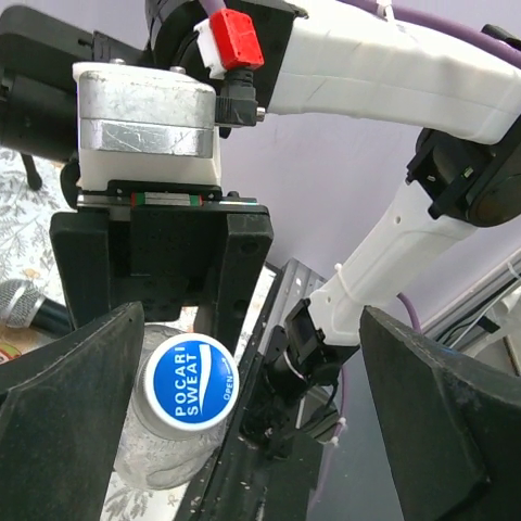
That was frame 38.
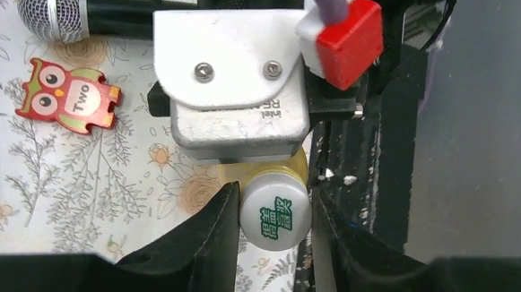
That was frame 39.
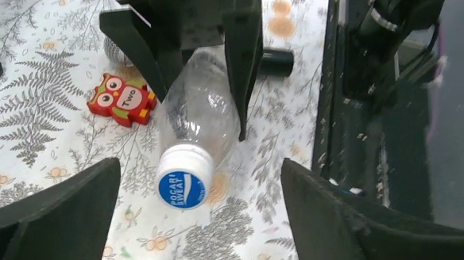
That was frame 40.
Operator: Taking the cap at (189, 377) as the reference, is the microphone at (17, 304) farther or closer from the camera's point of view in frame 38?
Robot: Farther.
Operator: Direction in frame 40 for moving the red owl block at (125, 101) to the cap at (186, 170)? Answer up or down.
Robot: Down.
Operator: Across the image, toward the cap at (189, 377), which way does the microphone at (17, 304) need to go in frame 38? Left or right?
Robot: Right.
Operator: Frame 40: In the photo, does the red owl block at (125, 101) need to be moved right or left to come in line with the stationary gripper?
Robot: Right.
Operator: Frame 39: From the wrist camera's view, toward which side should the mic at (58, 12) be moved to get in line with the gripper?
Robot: Right.
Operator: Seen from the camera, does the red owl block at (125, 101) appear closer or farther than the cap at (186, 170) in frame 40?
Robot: Farther.
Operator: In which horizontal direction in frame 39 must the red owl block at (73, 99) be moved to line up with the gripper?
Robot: Right.
